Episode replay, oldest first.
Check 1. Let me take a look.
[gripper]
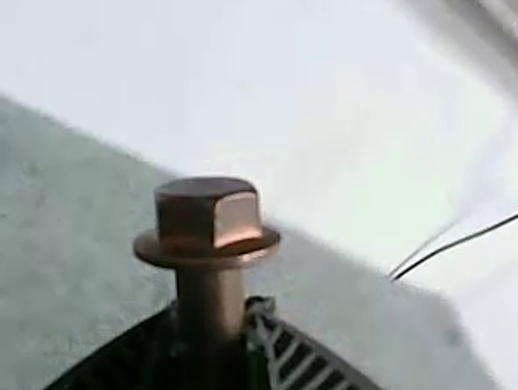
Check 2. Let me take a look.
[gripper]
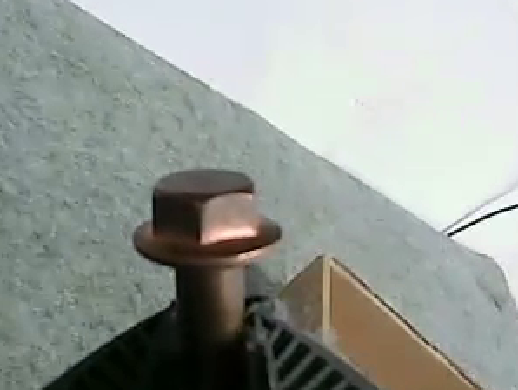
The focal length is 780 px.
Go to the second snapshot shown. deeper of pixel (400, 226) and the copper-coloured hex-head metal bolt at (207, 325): pixel (400, 226)
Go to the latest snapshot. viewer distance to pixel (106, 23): 50.7 centimeters
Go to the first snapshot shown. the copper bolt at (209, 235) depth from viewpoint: 11.1 centimeters
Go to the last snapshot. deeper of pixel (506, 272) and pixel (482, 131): pixel (506, 272)
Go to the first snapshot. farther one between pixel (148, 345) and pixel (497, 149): pixel (497, 149)
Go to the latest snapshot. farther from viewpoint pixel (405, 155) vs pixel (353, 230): pixel (405, 155)
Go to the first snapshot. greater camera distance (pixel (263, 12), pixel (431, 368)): pixel (431, 368)
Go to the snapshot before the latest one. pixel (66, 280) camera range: 38.5 centimeters
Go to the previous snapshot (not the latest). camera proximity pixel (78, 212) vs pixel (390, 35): pixel (78, 212)
